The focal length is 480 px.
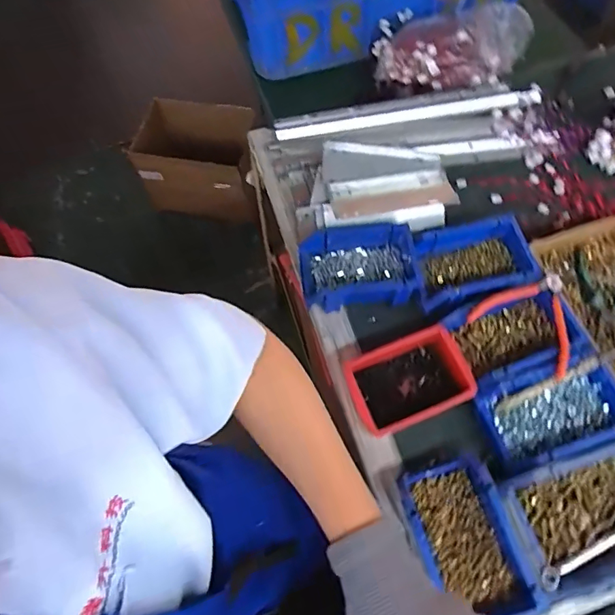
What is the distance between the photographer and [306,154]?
0.79m

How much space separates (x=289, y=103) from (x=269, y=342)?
2.665ft

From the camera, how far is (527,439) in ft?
1.97

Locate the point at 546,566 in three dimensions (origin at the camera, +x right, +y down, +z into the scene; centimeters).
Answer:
(25.5, 27.4, 53.0)

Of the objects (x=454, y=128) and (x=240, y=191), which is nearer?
(x=454, y=128)

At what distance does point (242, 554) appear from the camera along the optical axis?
486 mm

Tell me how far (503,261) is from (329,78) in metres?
0.58

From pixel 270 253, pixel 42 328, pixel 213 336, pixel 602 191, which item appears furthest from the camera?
pixel 270 253

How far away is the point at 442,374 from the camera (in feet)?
2.15

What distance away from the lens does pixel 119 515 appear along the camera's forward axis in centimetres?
25.9

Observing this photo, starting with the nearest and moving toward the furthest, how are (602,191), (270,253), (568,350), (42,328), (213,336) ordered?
1. (42,328)
2. (213,336)
3. (568,350)
4. (602,191)
5. (270,253)

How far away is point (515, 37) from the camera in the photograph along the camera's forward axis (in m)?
0.87

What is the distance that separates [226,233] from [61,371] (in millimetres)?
1387

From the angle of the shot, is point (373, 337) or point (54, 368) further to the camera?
point (373, 337)

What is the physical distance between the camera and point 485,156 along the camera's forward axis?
0.76 metres

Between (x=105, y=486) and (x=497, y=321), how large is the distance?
1.802 feet

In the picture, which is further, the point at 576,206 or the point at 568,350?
the point at 576,206

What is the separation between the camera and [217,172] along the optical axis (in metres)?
1.43

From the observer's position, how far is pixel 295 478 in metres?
0.36

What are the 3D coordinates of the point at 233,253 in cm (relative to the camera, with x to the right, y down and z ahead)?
(-24.3, -18.4, 157.7)

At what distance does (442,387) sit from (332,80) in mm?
709

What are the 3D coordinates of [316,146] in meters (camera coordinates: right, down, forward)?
(0.015, -0.274, 0.787)

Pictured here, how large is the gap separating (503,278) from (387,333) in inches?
6.88
